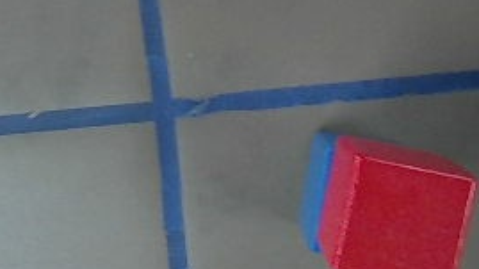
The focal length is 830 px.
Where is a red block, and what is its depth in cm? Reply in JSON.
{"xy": [396, 205], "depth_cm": 32.3}
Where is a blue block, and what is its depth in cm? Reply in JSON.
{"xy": [321, 157], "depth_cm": 37.7}
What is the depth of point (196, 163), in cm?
41.5
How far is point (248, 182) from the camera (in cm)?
41.6
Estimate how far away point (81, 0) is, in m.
0.402
